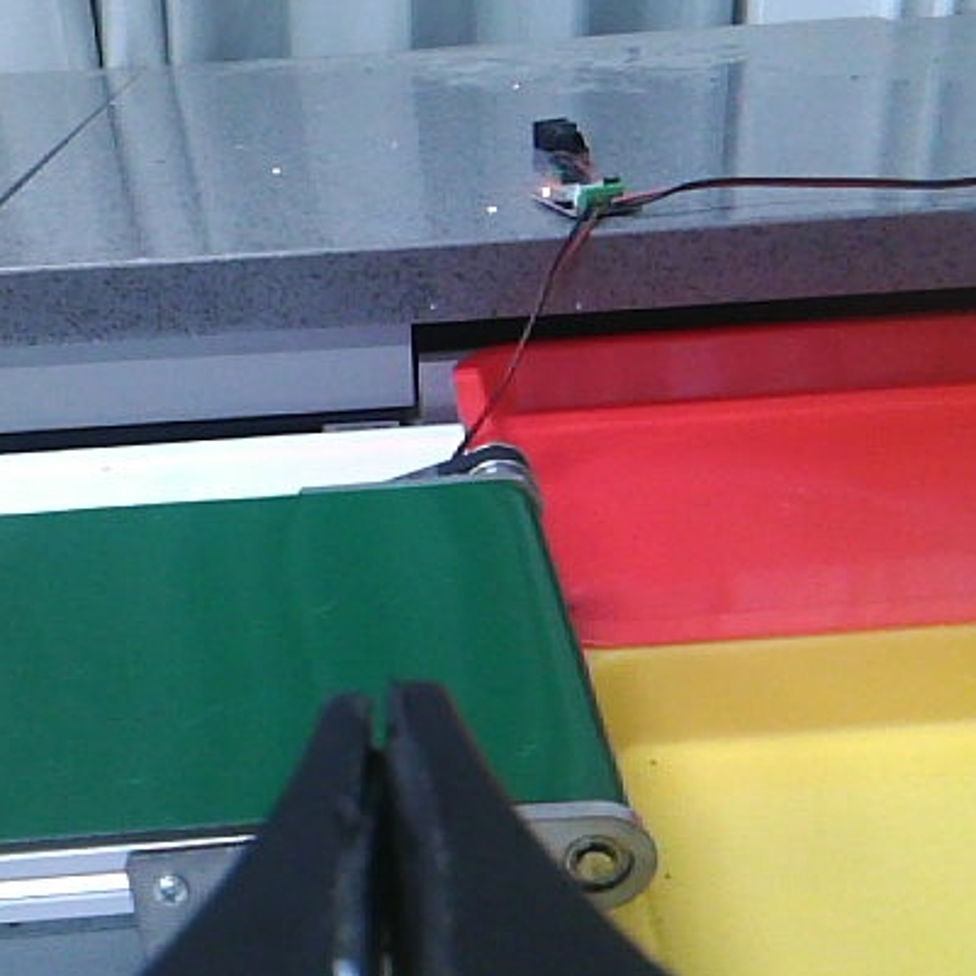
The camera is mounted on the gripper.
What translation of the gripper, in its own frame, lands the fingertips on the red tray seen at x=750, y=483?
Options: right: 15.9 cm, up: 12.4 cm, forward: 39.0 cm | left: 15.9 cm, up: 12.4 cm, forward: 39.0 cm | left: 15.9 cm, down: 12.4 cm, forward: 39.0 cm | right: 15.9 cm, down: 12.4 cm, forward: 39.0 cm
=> right: 15.9 cm, down: 12.4 cm, forward: 39.0 cm
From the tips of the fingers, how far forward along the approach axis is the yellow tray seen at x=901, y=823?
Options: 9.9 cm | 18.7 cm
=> 18.7 cm
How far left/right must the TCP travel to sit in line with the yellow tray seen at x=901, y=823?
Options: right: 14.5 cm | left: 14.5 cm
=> right: 14.5 cm
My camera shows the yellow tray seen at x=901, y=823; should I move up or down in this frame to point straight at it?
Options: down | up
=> down
